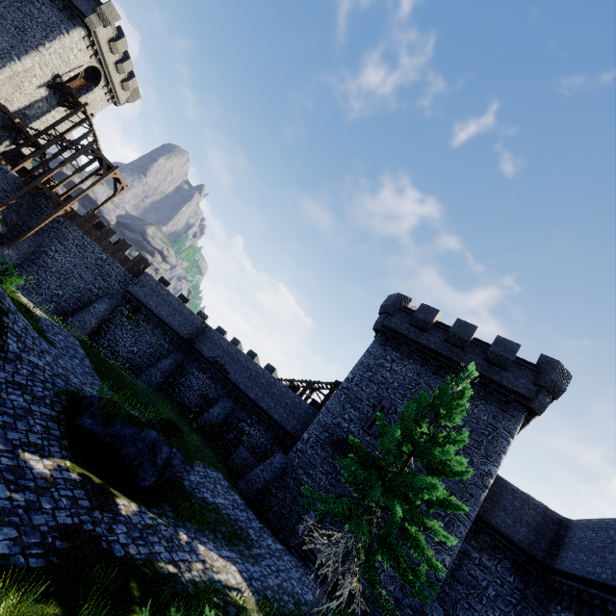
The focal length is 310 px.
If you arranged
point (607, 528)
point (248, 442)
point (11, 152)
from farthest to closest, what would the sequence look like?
point (11, 152) > point (248, 442) > point (607, 528)

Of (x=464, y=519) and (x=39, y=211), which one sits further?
(x=39, y=211)

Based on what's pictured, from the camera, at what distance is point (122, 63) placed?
33500mm

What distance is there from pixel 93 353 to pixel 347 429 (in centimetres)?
1688

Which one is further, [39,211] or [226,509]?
[39,211]

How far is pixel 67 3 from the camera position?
2803 cm

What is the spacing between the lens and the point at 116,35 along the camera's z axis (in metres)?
31.2

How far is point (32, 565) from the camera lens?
223 inches

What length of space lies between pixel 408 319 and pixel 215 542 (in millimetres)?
17074

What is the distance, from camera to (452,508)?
961 cm

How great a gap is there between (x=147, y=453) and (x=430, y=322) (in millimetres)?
17767

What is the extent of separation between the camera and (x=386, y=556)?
9.26 metres

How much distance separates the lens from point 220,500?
14906 mm

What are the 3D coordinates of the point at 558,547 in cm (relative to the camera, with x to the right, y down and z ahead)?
(1248, 1190, 1533)

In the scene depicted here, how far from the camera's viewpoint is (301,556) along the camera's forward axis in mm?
16516

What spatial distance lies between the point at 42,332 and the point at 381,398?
19.6 meters

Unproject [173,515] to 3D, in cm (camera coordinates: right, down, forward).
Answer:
(-465, 718, 1066)

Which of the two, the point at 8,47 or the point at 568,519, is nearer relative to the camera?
the point at 568,519

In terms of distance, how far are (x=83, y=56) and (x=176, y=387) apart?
34113 mm

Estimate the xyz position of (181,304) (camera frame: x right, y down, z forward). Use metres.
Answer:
(-13.02, -0.35, 31.67)

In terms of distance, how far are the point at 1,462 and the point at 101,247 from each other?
1116 inches

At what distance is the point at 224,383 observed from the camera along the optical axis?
2784cm

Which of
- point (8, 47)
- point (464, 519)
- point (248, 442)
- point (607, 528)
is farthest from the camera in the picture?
point (8, 47)
